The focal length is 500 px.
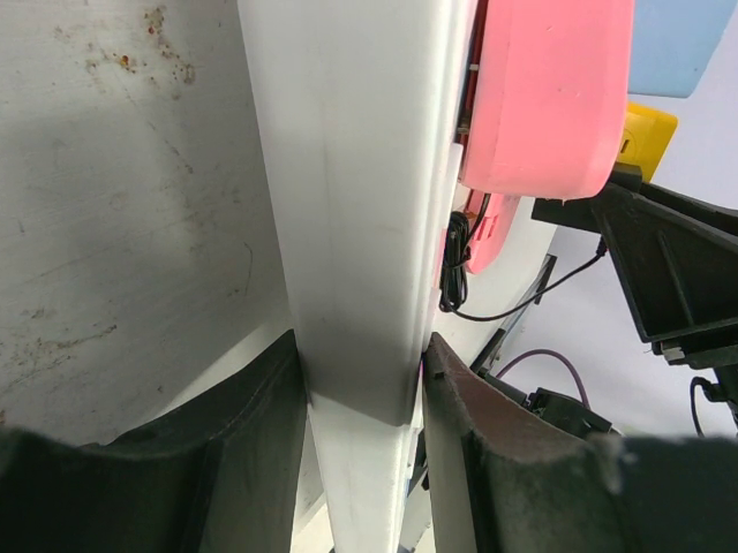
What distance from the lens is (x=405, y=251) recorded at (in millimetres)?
87

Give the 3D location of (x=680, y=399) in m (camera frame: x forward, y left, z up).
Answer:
(0.736, -0.473, -0.186)

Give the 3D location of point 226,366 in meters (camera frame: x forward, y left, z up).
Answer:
(0.150, 0.042, -0.027)

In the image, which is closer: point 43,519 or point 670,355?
point 43,519

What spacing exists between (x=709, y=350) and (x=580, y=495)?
25.4 centimetres

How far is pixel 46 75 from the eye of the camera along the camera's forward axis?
0.076 meters

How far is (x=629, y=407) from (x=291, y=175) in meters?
0.861

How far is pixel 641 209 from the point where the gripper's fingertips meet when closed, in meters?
0.167

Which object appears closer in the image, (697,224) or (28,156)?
(28,156)

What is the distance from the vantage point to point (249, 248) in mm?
135

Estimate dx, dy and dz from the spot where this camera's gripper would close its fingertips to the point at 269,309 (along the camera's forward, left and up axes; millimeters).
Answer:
(6, 29, 9)

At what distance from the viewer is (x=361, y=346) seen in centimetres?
11.1

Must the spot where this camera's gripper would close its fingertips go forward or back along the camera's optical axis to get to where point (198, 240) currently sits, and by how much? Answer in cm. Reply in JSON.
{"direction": "back", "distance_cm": 3.1}

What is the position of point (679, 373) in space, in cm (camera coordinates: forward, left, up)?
(72.3, -46.3, -14.5)

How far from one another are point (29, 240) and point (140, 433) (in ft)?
0.126

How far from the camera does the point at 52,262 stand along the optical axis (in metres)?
0.090

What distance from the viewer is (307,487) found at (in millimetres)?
255

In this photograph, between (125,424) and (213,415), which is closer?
(213,415)

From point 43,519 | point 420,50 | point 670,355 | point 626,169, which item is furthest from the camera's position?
point 626,169

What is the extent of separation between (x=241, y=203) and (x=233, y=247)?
1.2cm

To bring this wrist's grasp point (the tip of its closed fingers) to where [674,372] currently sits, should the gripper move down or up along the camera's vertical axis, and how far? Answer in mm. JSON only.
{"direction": "down", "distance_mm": 125}

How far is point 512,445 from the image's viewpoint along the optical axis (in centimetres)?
6.7

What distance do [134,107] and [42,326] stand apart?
0.144 ft

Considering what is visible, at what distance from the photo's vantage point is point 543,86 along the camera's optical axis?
0.311 ft

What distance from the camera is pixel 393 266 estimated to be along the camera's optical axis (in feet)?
0.297

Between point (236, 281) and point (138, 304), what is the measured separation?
0.030 m

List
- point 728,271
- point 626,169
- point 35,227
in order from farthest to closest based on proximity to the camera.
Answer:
point 626,169 > point 728,271 > point 35,227
